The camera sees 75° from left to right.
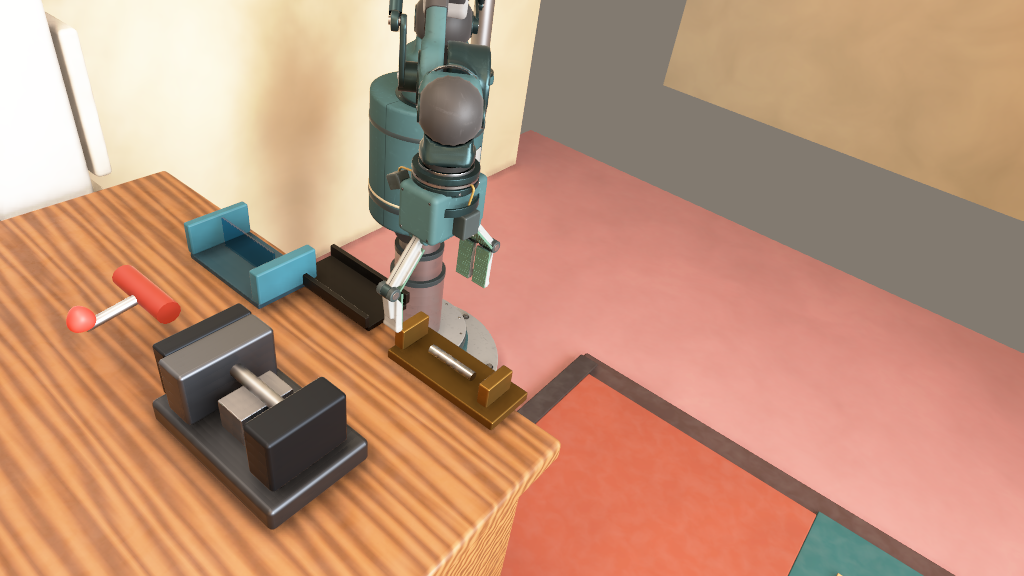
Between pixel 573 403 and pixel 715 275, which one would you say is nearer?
pixel 573 403

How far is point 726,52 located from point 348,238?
115.53 inches

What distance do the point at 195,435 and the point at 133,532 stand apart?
13.0 cm

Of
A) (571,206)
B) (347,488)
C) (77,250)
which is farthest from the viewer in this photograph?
(571,206)

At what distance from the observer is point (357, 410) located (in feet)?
3.270

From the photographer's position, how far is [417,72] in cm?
87.1

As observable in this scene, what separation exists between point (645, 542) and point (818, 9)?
345.2 centimetres

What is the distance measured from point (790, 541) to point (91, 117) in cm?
194.7

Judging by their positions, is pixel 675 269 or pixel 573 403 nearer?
pixel 573 403

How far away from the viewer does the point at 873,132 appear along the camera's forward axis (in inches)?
157.70

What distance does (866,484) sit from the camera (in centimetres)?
206.8

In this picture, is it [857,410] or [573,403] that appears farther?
[857,410]

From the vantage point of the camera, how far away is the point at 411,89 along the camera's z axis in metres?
0.899

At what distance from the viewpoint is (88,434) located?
90.1 centimetres

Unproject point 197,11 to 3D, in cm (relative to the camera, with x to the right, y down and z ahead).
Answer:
(-83.2, -73.1, 178.0)

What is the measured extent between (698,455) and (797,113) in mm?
2989

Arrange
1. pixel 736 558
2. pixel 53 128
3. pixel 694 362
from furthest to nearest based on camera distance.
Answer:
pixel 694 362 → pixel 736 558 → pixel 53 128

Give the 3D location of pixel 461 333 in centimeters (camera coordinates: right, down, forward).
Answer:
(-15.9, 14.3, 212.3)

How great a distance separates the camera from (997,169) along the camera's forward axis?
12.150 ft

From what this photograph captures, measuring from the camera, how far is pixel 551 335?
95.31 inches

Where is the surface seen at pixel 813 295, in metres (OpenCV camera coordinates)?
(1.280, 0.032, 2.858)

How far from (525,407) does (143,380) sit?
125.7 cm

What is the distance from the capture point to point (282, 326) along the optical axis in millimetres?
1116
